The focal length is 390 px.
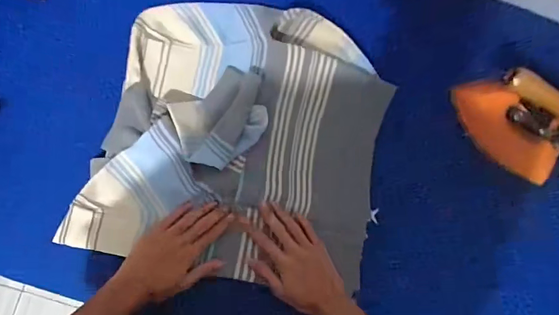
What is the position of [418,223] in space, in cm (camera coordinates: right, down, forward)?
(32.2, 15.6, 94.2)

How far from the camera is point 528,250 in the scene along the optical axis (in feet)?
2.44

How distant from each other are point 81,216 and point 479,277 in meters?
0.77

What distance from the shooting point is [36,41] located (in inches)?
21.47

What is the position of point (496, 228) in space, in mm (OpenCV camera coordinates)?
(416, 138, 796)

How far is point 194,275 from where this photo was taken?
19.96 inches

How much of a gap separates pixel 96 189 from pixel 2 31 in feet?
0.88

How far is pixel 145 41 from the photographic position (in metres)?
0.56

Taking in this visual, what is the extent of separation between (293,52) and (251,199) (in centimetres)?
22.5

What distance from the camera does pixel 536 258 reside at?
733 millimetres

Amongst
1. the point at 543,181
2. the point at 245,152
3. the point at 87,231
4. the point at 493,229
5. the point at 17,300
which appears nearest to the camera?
the point at 87,231

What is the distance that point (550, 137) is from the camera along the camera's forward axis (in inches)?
25.73

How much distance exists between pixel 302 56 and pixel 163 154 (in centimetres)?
24.7

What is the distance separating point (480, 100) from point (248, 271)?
456 millimetres

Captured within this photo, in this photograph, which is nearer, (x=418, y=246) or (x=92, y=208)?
(x=92, y=208)

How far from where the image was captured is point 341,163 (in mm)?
624

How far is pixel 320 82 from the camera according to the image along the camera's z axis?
592 mm

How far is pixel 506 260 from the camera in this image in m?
0.78

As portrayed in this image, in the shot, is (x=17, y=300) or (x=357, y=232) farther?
(x=17, y=300)

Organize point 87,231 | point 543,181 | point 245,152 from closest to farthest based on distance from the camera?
1. point 87,231
2. point 245,152
3. point 543,181

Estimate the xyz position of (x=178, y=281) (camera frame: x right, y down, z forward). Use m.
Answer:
(-0.134, 0.163, 0.489)

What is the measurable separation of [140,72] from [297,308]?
1.307 feet

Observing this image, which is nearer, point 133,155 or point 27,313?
point 133,155
